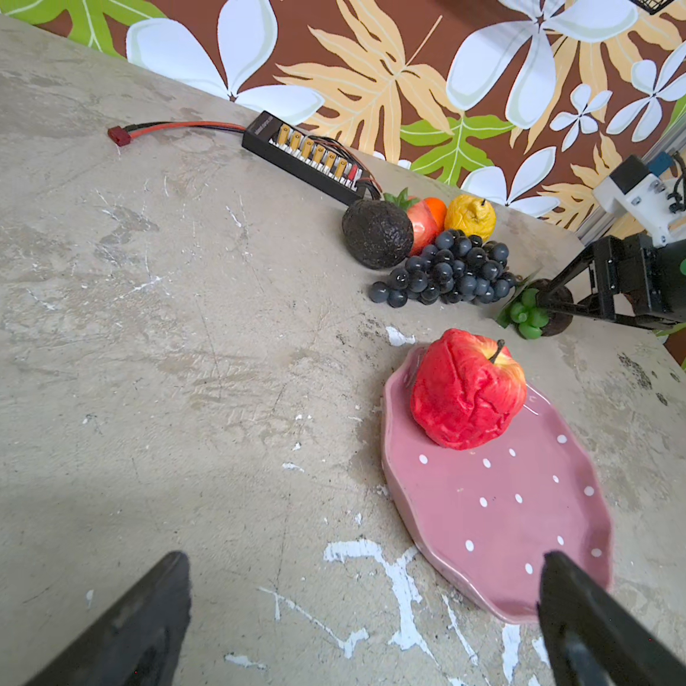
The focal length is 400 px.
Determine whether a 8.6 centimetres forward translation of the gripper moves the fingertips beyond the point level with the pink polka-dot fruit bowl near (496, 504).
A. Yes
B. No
B
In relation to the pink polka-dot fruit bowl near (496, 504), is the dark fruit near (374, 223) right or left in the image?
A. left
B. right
A
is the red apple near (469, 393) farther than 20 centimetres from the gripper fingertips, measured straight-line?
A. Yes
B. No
B
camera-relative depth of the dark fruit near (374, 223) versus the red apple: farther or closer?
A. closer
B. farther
B
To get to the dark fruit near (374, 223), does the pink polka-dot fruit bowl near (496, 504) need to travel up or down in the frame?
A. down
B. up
B
